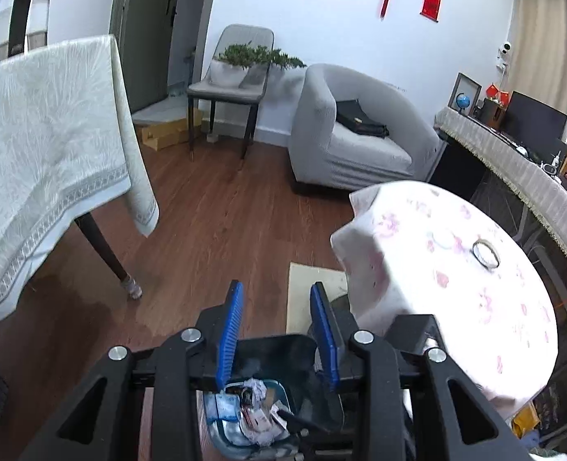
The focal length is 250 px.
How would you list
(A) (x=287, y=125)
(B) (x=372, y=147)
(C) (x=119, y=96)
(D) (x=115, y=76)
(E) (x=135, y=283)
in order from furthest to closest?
(A) (x=287, y=125) → (B) (x=372, y=147) → (E) (x=135, y=283) → (C) (x=119, y=96) → (D) (x=115, y=76)

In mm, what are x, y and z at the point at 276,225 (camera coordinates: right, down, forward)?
(-29, -22, 1103)

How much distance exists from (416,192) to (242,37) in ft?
4.730

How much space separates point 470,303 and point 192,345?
1.107ft

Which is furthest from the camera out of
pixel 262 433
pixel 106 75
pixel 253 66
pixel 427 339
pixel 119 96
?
pixel 253 66

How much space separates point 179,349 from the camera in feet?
0.234

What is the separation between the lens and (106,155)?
32.9 cm

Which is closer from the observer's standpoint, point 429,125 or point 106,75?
point 106,75

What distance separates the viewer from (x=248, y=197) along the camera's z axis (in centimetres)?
121.2

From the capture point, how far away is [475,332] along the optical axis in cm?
22.1

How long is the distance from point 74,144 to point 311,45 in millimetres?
1552

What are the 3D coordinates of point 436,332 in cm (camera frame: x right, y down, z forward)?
(10.0, 6.7, 13.3)

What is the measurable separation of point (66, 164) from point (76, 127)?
5.8cm

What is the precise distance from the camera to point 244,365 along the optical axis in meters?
0.525

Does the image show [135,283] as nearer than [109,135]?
No

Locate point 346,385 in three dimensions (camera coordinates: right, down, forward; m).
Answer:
(0.019, 0.047, 0.064)

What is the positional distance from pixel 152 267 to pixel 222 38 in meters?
1.405

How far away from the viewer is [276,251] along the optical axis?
0.988 m

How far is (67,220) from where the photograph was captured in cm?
29.8

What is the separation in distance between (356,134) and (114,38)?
115.5cm

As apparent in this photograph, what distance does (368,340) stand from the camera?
7.5 cm

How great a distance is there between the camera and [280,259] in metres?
0.959

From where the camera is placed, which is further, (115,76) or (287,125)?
(287,125)
